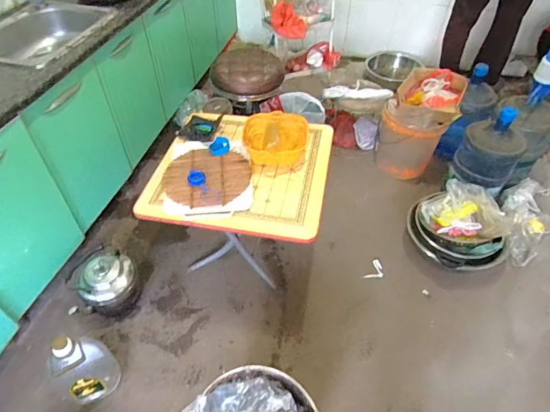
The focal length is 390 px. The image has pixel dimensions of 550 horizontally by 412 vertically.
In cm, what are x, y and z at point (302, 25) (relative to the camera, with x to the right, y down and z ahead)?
(14.1, -93.5, 204.2)

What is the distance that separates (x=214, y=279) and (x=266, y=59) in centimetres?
98.5

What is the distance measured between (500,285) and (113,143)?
1734 mm

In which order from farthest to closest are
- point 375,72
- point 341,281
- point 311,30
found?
1. point 375,72
2. point 311,30
3. point 341,281

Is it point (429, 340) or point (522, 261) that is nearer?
point (429, 340)

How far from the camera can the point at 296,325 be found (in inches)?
56.45

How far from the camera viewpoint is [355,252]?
1.679 meters

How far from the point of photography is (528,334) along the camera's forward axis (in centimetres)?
149.0

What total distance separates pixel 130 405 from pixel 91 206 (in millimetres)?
836

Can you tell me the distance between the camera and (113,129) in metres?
1.719

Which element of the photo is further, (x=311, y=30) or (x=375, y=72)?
(x=375, y=72)

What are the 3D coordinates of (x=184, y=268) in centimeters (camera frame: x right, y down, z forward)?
(-38.3, 26.6, 164.6)

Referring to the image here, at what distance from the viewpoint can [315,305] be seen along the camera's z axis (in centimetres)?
149.6

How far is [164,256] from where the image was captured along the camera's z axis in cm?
171.2

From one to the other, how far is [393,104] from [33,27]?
5.292ft

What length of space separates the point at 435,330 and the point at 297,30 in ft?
5.078

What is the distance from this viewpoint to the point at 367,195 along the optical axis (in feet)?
6.606

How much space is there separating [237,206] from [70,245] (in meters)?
0.783

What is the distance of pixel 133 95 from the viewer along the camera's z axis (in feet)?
6.048

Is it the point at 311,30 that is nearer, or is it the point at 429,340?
the point at 429,340

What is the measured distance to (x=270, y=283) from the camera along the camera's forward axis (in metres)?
1.530

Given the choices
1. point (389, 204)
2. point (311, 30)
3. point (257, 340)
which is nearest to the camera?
point (257, 340)

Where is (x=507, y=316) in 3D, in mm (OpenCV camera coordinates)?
(876, 419, 1519)
